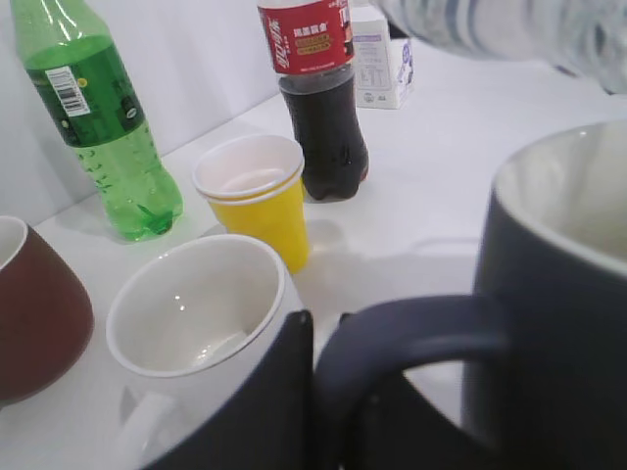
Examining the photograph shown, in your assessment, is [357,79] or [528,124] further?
[357,79]

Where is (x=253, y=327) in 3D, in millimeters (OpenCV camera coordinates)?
(-35, 63, 278)

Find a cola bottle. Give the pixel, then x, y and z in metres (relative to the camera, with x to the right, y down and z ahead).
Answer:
(319, 99), at (0.005, -0.089, 0.359)

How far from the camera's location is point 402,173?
42.2 cm

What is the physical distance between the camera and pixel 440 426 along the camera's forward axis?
7.2cm

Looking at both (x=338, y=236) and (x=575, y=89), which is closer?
(x=338, y=236)

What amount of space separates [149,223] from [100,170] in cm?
5.9

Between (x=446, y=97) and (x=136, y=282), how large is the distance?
0.401m

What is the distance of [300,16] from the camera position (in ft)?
1.055

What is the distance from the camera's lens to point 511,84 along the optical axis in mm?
516

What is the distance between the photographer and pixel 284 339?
10.1 centimetres

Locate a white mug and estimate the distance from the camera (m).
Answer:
(191, 308), 0.259 m

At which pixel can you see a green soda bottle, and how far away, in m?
(99, 117), 0.343 m

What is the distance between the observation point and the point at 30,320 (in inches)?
10.93

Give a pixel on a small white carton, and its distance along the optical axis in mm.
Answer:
(380, 68), 508 mm

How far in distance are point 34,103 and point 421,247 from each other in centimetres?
35.5

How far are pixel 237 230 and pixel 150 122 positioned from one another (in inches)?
10.05

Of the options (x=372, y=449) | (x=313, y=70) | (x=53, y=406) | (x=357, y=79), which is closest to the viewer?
(x=372, y=449)

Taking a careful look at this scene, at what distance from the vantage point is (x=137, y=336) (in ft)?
0.724

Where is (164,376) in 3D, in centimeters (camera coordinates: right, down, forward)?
(-5.8, 6.1, 18.8)

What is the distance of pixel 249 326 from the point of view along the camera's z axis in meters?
0.278
